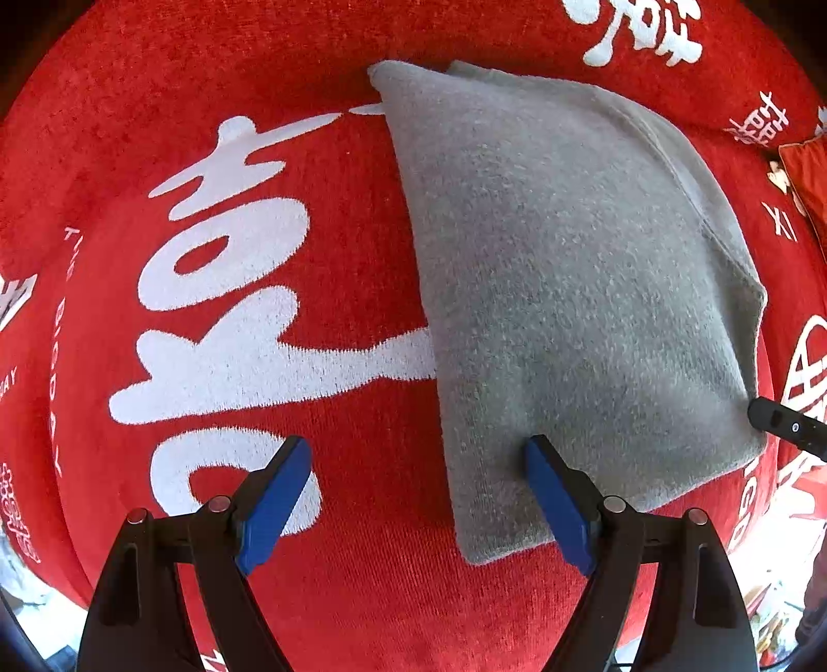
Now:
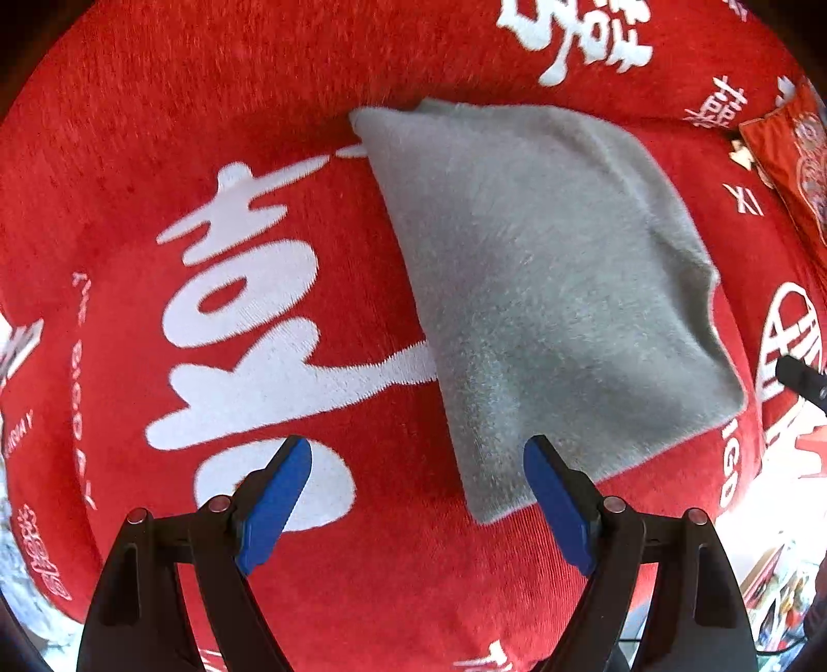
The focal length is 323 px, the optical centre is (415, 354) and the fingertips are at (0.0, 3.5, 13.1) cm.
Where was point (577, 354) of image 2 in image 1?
[612, 370]
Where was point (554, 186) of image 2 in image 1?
[602, 164]
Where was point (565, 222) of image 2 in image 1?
[615, 205]
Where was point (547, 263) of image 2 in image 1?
[594, 249]
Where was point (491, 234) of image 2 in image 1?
[528, 203]
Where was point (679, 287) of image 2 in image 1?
[729, 304]
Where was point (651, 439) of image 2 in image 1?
[679, 478]
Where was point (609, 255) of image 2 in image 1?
[662, 252]
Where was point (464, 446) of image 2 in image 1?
[463, 468]
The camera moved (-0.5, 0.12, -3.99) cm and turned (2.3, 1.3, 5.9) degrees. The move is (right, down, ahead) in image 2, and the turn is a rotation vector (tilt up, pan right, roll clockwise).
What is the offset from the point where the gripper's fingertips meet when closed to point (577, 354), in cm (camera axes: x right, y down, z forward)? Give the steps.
Match in image 1: (612, 370)
Lens distortion: too large to triangulate
Depth ~ 15.1 cm
Right of the camera ~ 8.3 cm
Down from the camera ~ 0.0 cm
From the fingertips = (right, down, depth) - fingertips = (8.3, 0.0, 15.1) - (0.0, 3.5, 13.1) = (8.3, -3.5, 2.0) cm
Between the fingers? no
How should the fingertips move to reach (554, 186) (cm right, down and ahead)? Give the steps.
Match in image 1: (602, 164)
Lens distortion: too large to triangulate
Depth ~ 18.2 cm
Right of the camera ~ 9.4 cm
Down from the camera ~ -11.4 cm
From the fingertips = (right, down, depth) - fingertips = (9.4, -11.4, 18.2) - (0.0, 3.5, 13.1) = (9.4, -14.9, 5.1) cm
Between the fingers? no
